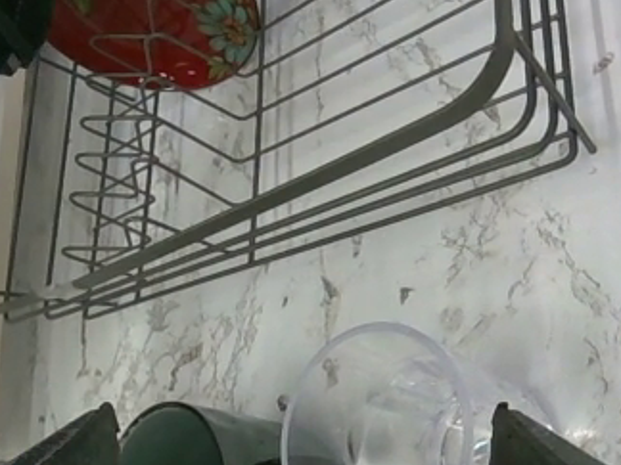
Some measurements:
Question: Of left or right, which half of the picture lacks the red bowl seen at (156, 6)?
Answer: right

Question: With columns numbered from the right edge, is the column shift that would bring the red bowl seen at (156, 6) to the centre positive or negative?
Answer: negative

